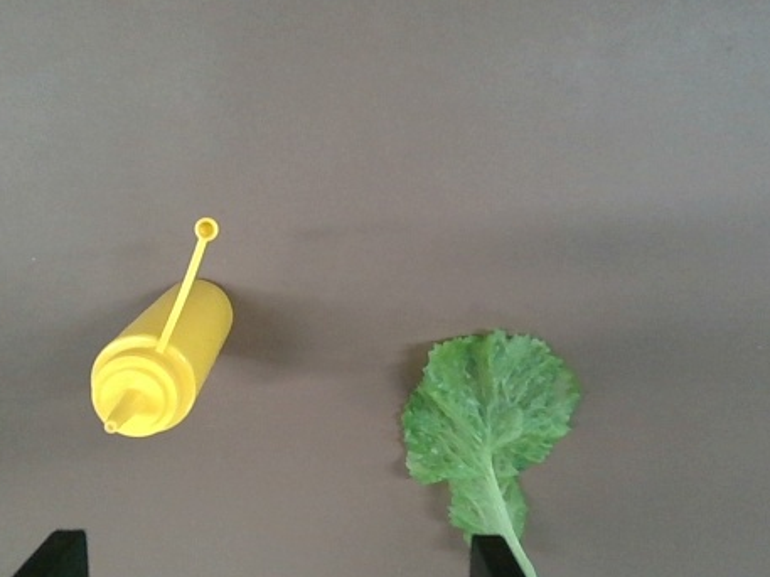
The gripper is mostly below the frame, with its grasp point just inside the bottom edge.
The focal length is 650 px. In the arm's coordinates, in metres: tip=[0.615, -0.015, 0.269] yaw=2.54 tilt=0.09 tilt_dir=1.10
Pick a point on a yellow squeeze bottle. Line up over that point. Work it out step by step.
Yellow squeeze bottle: pixel (149, 375)
Spot straight below the gripper: (301, 317)
Offset right in the image ~ -0.063 m
Offset up in the image ~ 0.009 m, after correcting for the viewing angle (in raw pixels, the point is below the landing spot)
Image right, in the arm's axes = (cos(yaw), sin(yaw)) = (cos(2.54), sin(2.54)) = (-0.824, 0.566)
Image up, in the arm's axes = (-sin(yaw), cos(yaw)) = (-0.566, -0.824)
Move = offset right * image right + offset up * image up = -0.063 * (-0.824, 0.566) + 0.009 * (-0.566, -0.824) = (0.047, -0.043) m
New position = tip + move = (0.615, -0.015) + (0.047, -0.043) = (0.662, -0.058) m
Length of the move = sqrt(0.047**2 + (-0.043)**2) = 0.064 m
Lined up before the move (within 0.02 m)? 0.064 >= 0.02, so no
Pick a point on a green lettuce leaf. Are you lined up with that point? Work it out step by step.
Green lettuce leaf: pixel (489, 409)
Spot straight below the gripper: (301, 317)
Offset right in the image ~ 0.122 m
Offset up in the image ~ -0.059 m
Image right, in the arm's axes = (cos(yaw), sin(yaw)) = (cos(2.54), sin(2.54)) = (-0.824, 0.566)
Image up, in the arm's axes = (-sin(yaw), cos(yaw)) = (-0.566, -0.824)
Move = offset right * image right + offset up * image up = 0.122 * (-0.824, 0.566) + (-0.059) * (-0.566, -0.824) = (-0.067, 0.118) m
New position = tip + move = (0.615, -0.015) + (-0.067, 0.118) = (0.548, 0.103) m
Length of the move = sqrt((-0.067)**2 + 0.118**2) = 0.136 m
Lined up (within 0.02 m)? 0.136 >= 0.02, so no
